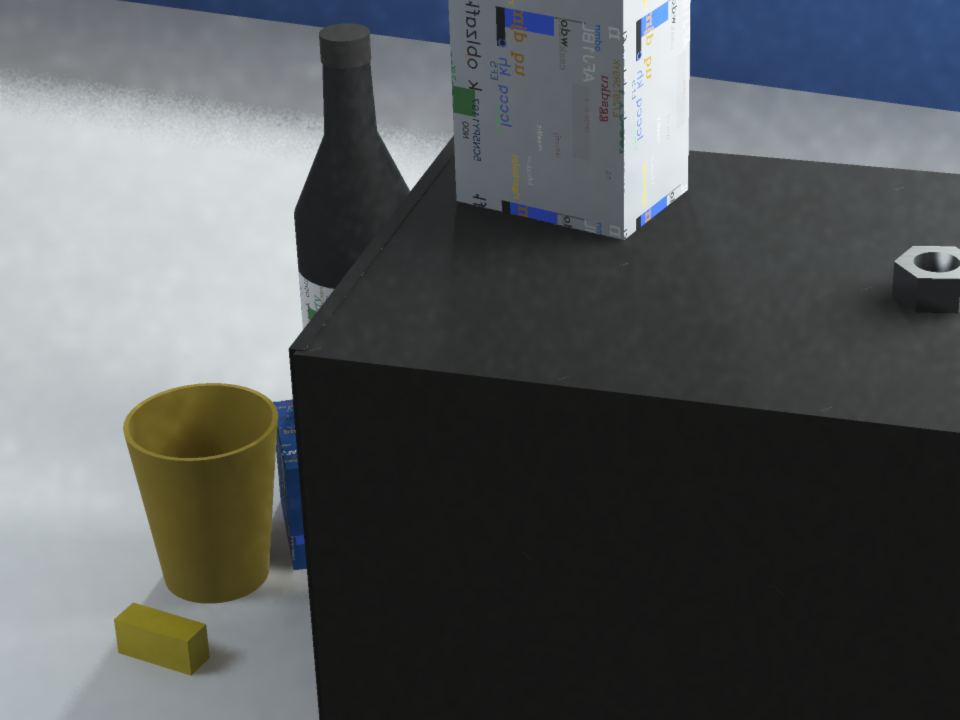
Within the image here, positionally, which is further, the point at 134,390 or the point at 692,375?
the point at 134,390

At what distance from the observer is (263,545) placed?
1341 millimetres

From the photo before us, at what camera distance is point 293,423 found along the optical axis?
1.379 metres

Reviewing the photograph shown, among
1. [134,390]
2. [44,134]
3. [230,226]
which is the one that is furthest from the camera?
[44,134]

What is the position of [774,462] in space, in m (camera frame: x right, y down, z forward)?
(0.121, 0.042, 0.926)

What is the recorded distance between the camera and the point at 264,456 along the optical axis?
1.304 metres

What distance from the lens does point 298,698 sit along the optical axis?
1256 mm

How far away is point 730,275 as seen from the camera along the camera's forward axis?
1.023 metres

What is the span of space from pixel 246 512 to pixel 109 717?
14.5 cm

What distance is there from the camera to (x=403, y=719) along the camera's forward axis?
1.050m

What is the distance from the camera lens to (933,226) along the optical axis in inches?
41.76

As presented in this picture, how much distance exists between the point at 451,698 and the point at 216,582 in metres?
0.329

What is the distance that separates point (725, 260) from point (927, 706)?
222mm

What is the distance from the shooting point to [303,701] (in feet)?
4.114

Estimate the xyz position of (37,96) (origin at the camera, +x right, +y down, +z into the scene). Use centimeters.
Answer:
(-40.6, -24.2, 206.5)

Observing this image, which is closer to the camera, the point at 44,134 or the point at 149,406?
the point at 149,406

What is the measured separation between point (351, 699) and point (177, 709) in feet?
0.749
